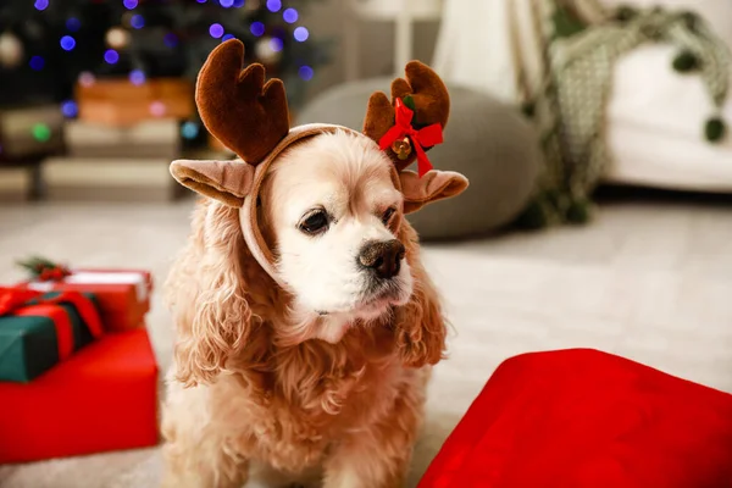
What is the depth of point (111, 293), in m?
1.463
